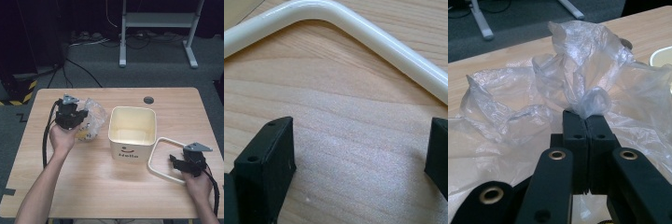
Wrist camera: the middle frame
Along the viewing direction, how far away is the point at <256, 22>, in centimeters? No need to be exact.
roughly 14 centimeters
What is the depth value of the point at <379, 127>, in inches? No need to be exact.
roughly 5 inches
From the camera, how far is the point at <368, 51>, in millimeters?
roughly 144 millimeters
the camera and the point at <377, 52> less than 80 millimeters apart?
no
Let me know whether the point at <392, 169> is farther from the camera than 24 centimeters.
no
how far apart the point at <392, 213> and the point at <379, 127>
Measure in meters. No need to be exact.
roughly 0.04 meters
